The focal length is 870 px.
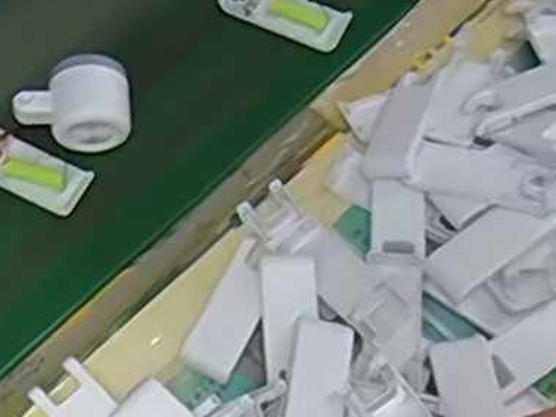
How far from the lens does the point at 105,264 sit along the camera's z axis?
788mm

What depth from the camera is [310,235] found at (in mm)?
615

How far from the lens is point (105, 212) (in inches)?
30.80

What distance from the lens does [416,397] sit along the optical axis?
546mm

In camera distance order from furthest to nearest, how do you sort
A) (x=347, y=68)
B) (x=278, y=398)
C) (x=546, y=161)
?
(x=347, y=68) > (x=546, y=161) > (x=278, y=398)

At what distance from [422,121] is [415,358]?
0.583ft

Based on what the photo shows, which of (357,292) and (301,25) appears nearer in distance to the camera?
(357,292)

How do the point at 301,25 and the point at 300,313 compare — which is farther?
the point at 301,25

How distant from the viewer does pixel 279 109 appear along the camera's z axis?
0.739 meters

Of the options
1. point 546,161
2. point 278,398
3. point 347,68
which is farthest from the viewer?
point 347,68

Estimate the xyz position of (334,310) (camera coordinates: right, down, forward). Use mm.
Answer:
(38, 70, 599)

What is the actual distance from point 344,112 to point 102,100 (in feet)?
0.597

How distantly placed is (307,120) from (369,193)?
0.281 ft

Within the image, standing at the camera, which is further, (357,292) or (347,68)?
(347,68)

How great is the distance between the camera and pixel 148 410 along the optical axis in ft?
1.762

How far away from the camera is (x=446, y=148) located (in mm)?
635

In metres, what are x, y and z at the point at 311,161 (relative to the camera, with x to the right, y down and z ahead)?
(0.025, -0.035, 0.651)

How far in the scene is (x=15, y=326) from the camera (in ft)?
2.567

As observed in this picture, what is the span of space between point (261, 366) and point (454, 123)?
0.740ft

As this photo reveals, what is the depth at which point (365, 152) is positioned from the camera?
2.160 ft

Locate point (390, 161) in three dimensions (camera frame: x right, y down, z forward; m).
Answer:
(0.081, -0.034, 0.638)

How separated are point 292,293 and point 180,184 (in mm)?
217

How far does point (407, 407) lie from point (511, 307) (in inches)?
4.20
